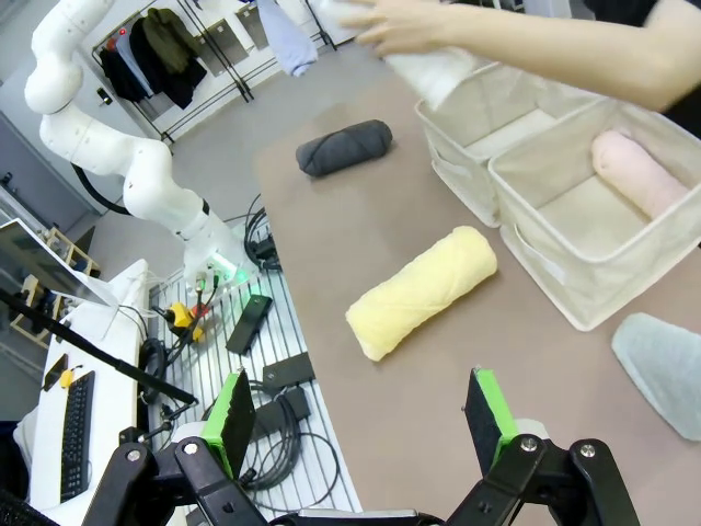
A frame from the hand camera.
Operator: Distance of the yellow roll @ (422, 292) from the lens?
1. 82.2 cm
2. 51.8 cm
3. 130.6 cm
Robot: 2. 51.8 cm
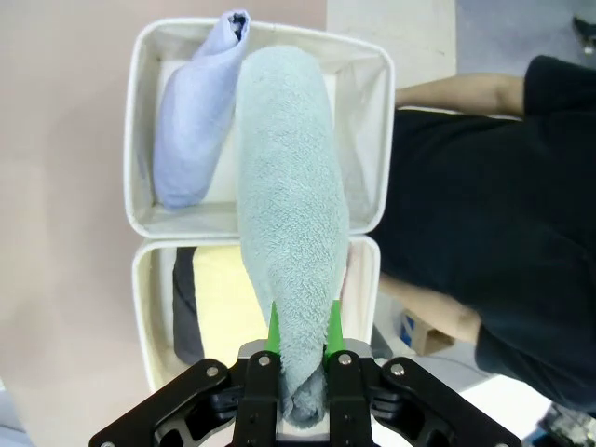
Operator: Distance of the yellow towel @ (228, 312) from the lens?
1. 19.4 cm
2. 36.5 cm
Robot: 2. 36.5 cm
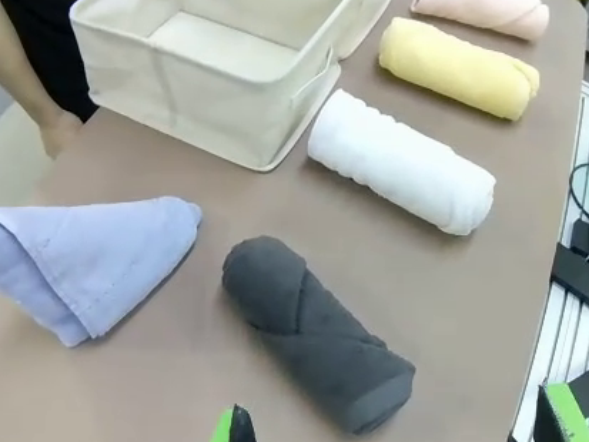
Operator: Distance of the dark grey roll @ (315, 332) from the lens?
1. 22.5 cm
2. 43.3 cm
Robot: 2. 43.3 cm
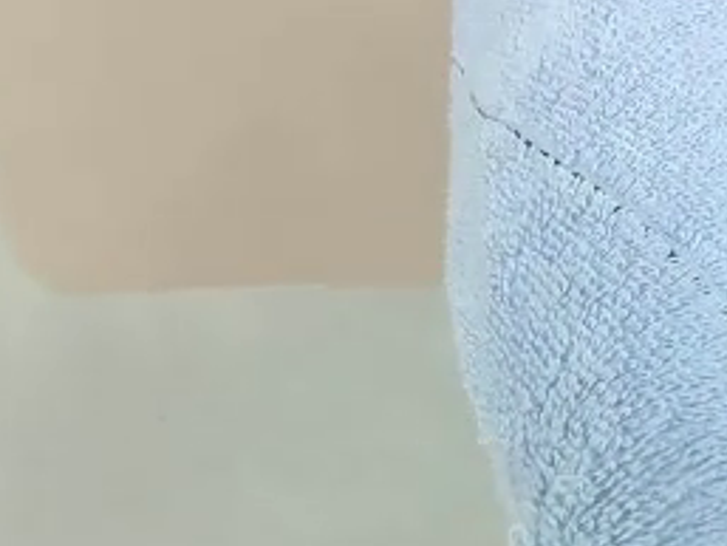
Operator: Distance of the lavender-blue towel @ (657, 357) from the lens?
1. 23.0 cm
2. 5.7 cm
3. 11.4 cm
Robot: 3. 11.4 cm
